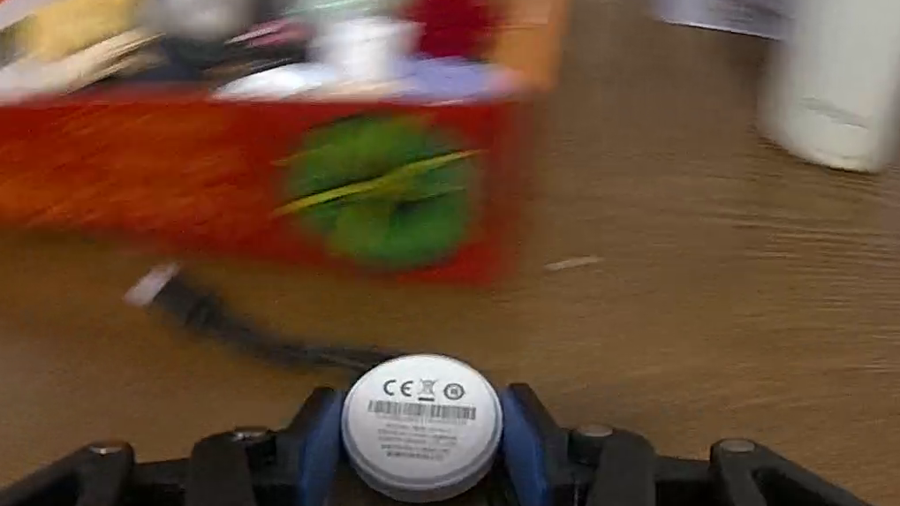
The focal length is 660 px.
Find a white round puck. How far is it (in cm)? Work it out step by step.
Pixel: (422, 423)
Opposite edges: (421, 355), (421, 502)
Span in the image = 502 − 355 = 147 px
Actual span ≈ 3.1 cm
Distance = focal length × actual span / span in the image = 660 × 3.1 / 147 = 13.9 cm
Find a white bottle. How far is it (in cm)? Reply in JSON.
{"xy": [850, 64], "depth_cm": 22.5}
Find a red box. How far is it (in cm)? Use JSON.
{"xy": [393, 188], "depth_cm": 18.1}
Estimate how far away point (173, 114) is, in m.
0.178
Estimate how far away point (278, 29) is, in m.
0.328
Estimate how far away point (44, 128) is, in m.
0.192
